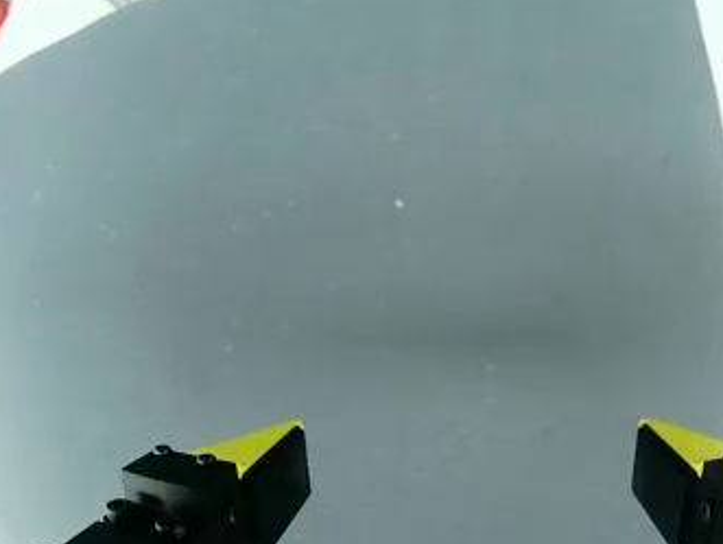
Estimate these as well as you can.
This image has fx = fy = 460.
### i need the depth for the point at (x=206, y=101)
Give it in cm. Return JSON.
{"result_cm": 34.2}

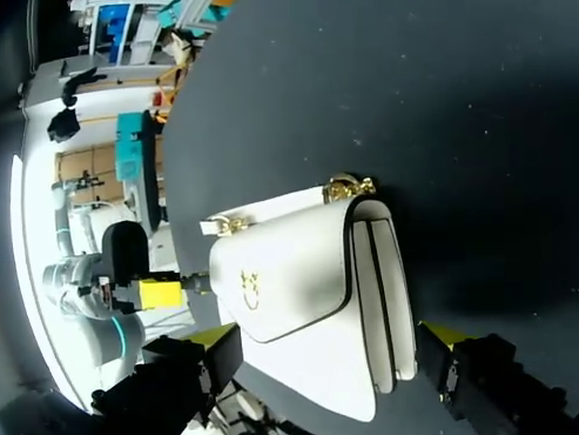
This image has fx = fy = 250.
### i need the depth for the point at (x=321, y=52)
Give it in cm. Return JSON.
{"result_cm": 17.0}

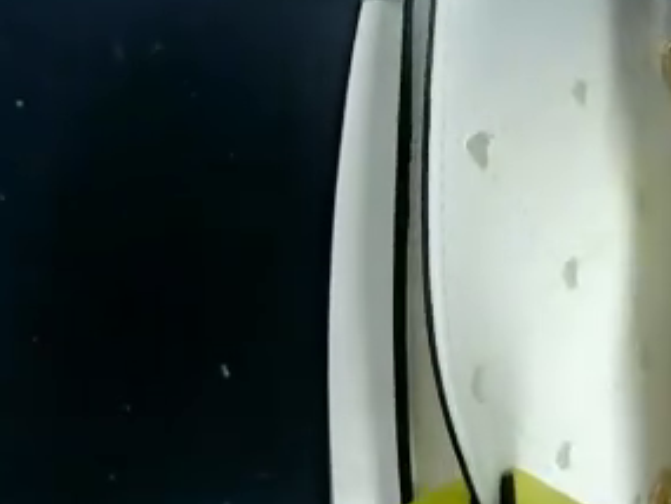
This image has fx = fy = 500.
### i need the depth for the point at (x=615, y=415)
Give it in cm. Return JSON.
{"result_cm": 12.1}

